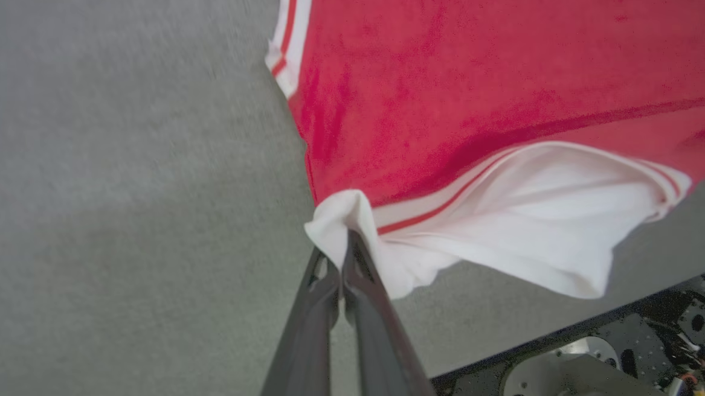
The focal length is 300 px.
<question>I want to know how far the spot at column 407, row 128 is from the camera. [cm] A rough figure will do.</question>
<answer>15 centimetres</answer>
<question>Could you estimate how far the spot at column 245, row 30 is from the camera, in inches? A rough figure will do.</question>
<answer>6 inches</answer>
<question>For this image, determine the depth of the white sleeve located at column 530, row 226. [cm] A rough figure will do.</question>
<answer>16 centimetres</answer>
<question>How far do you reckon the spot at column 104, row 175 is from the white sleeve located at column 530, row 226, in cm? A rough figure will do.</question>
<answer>22 centimetres</answer>
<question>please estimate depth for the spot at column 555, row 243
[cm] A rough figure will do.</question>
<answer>16 centimetres</answer>
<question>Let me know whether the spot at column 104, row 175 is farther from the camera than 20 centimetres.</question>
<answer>No</answer>
